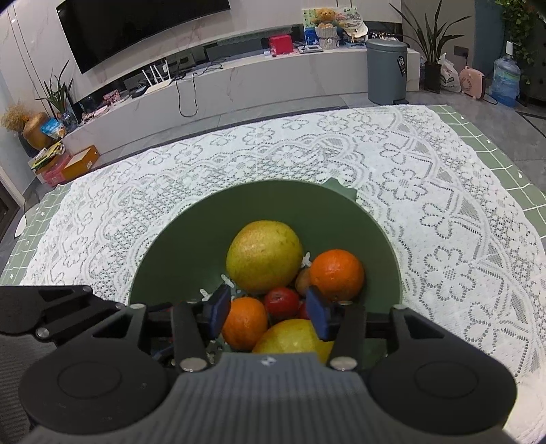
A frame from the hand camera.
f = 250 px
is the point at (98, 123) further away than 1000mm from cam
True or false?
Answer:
True
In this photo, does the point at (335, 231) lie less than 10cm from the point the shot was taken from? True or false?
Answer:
False
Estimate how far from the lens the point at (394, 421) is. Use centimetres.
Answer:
3.5cm
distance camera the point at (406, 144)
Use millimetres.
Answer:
362mm
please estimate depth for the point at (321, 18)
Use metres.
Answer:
1.242m
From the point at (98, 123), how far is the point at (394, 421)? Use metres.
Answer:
2.153m
